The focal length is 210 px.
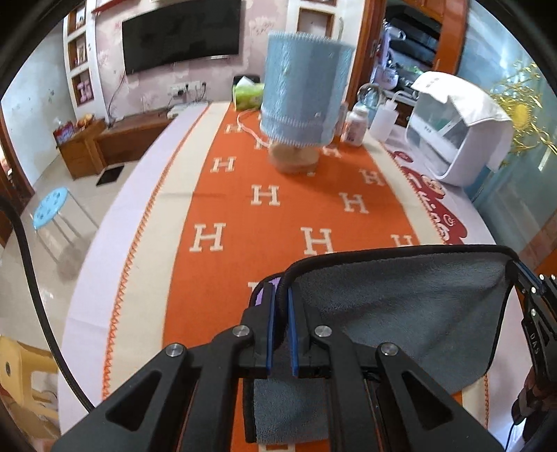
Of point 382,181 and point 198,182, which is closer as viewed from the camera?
point 198,182

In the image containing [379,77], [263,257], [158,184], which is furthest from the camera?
[379,77]

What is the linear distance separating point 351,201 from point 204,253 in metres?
0.250

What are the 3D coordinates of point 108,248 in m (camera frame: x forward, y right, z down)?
(0.250, -0.256, 0.019)

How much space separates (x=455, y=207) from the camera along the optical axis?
393 mm

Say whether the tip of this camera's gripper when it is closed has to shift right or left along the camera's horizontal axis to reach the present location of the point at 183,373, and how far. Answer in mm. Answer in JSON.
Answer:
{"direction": "left", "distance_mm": 32}

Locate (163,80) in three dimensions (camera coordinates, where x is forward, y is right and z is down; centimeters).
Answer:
(138.9, -105.6, -144.6)

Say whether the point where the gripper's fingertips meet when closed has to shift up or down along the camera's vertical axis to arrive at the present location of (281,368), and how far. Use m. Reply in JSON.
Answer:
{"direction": "down", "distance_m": 0.077}

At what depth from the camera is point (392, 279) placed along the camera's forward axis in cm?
15.3

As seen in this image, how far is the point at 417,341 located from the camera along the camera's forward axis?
18.0cm

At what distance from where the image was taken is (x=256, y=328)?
0.081 meters

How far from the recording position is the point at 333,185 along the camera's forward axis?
372 mm

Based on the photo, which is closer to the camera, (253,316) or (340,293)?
(253,316)

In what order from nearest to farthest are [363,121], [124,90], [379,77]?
[363,121]
[379,77]
[124,90]

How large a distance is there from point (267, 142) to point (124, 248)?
14.26 inches

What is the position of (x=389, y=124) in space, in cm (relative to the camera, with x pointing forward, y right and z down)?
(50.0, 32.5, -32.4)

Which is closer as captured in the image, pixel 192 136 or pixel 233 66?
pixel 192 136

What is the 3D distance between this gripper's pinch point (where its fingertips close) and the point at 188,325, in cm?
13.7

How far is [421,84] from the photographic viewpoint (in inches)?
15.64

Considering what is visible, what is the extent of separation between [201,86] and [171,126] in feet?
4.957

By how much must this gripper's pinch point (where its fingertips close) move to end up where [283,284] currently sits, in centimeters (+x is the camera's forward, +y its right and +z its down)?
(-1.7, 0.3, -0.8)

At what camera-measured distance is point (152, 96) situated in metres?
1.489

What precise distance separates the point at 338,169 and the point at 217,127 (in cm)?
33.0

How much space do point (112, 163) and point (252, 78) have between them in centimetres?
158.6

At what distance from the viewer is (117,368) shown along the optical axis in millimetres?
155

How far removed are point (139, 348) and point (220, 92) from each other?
6.772 feet

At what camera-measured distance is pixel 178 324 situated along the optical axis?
0.667 ft
